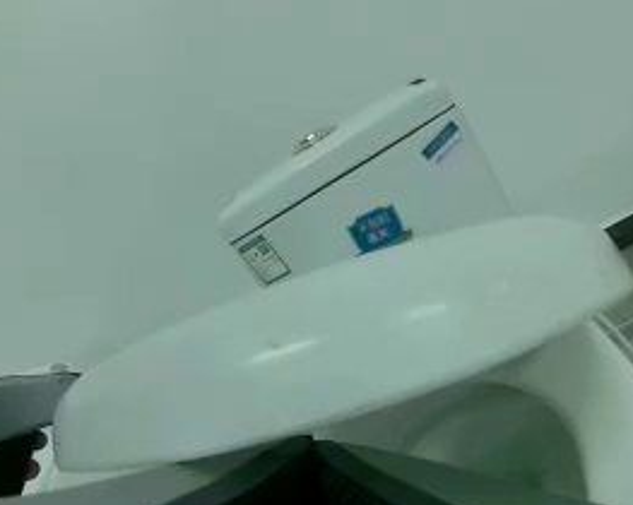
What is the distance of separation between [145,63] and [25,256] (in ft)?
2.463

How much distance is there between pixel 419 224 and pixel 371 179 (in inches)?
3.15

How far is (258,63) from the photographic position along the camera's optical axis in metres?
0.730

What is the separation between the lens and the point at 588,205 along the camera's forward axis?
31.05 inches

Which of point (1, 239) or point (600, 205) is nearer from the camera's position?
point (600, 205)

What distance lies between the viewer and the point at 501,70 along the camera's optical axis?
690mm

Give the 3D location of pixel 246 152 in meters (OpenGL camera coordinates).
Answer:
(-0.161, 0.231, -0.817)

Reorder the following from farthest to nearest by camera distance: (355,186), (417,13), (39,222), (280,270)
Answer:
(39,222)
(417,13)
(280,270)
(355,186)

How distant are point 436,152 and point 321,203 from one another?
147 mm

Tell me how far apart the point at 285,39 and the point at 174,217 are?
50.6 centimetres

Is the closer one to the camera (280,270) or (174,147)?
(280,270)

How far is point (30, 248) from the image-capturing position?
983 millimetres

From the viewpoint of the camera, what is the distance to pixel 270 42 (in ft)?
2.328

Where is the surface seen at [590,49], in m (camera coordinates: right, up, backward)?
(0.609, 0.459, -0.637)

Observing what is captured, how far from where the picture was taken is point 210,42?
714 mm

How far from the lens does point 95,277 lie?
1.004m

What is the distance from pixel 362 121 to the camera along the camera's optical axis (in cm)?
42.1
